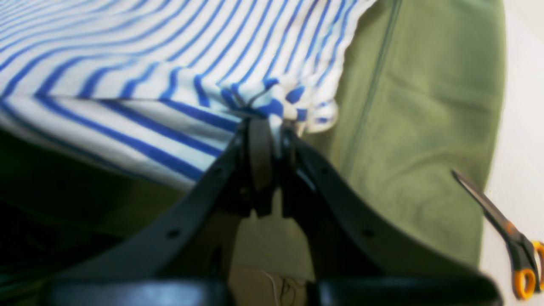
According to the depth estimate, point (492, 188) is 279 millimeters from the camera.
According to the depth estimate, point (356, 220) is 62 millimeters from the camera.
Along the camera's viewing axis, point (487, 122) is 294 millimeters out.
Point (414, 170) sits 270 millimeters from the camera.
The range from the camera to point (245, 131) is 108 millimeters.
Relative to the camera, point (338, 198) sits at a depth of 70 millimeters.
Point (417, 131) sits 279 millimeters from the camera.
